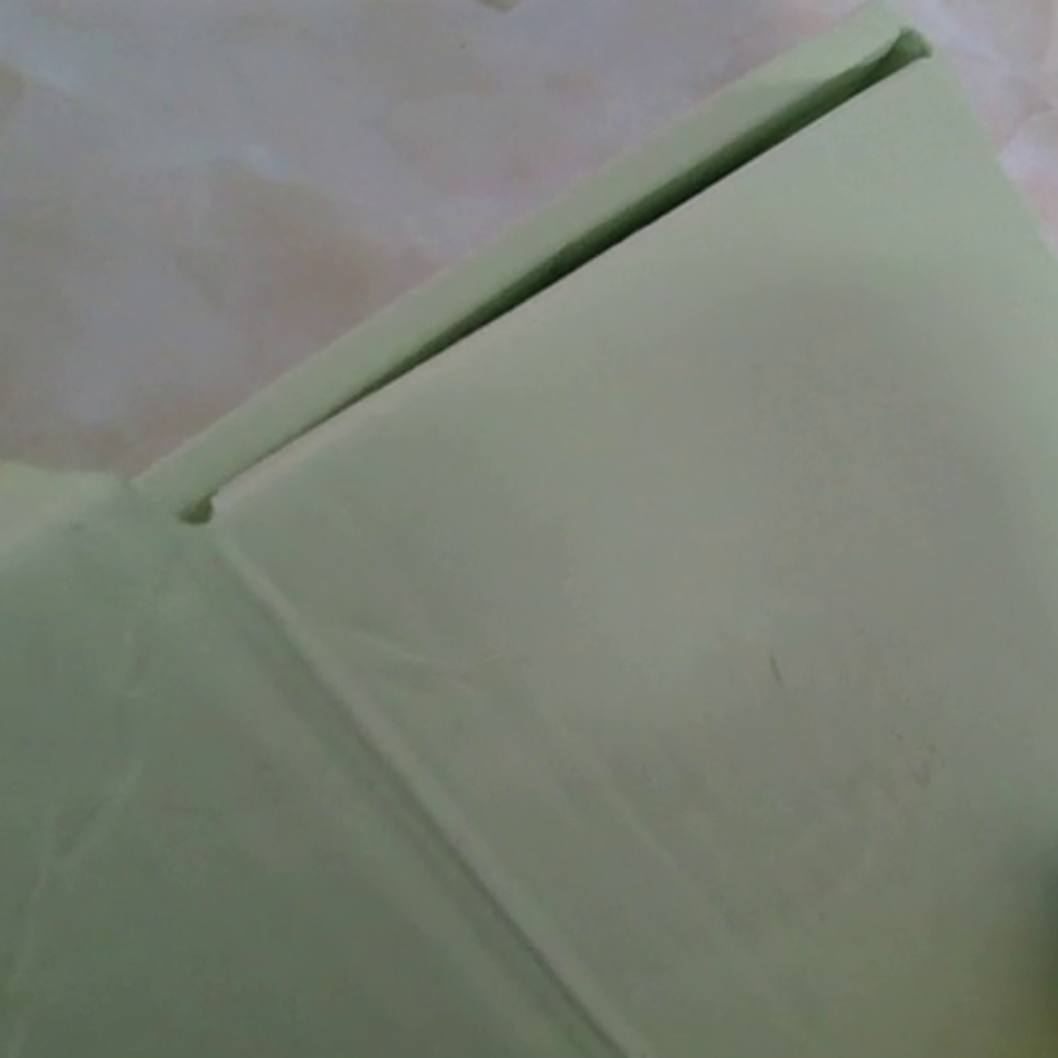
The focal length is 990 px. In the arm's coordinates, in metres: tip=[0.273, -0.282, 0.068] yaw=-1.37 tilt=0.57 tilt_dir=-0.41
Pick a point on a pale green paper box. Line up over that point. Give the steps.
Pale green paper box: pixel (654, 676)
Where the gripper would land: (664, 862)
Offset right in the picture ≈ -0.003 m
Offset up in the picture ≈ 0.019 m
Picture right, in the arm's axes = (cos(yaw), sin(yaw)) = (cos(-1.37), sin(-1.37)) = (0.199, -0.980)
Picture up, in the arm's axes = (-sin(yaw), cos(yaw)) = (0.980, 0.199)
Move = offset right × picture right + offset up × picture up = -0.003 × (0.199, -0.980) + 0.019 × (0.980, 0.199) = (0.018, 0.007) m
Goal = tip + move = (0.273, -0.282) + (0.018, 0.007) = (0.291, -0.275) m
Distance to move = √(0.018² + 0.007²) = 0.019 m
Lined up before moving (within 0.02 m)? 0.019 < 0.02, so yes
